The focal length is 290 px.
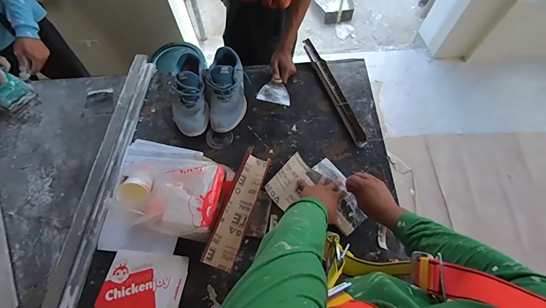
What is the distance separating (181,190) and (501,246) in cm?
155.4

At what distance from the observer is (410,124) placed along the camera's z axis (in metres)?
1.84

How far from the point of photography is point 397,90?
1.87m

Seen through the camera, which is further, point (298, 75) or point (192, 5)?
point (192, 5)

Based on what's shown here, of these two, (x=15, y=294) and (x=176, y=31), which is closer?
(x=15, y=294)

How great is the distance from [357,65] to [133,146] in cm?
74.7

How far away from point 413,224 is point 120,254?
2.150 ft

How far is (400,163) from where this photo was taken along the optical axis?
163.3cm

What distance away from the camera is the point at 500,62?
1837 mm

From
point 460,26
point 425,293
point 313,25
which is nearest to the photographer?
point 425,293

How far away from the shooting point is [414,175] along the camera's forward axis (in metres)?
1.60

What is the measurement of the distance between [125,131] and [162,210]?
345mm

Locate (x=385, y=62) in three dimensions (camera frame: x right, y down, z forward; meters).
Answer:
(0.742, -0.602, 1.908)

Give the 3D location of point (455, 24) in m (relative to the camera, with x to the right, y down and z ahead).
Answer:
(1.060, -0.752, 1.683)

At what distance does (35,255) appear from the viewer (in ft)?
2.45

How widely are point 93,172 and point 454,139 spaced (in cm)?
175.9

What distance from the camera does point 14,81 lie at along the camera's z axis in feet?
2.89

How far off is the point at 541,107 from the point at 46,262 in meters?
2.50

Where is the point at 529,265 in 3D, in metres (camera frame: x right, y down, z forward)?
(1.203, 0.522, 1.359)

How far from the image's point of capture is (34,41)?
0.95 meters

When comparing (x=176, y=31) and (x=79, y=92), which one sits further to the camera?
(x=176, y=31)

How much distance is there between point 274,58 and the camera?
90.8 centimetres

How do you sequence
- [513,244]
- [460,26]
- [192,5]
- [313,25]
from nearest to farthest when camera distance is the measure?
[513,244] → [460,26] → [192,5] → [313,25]
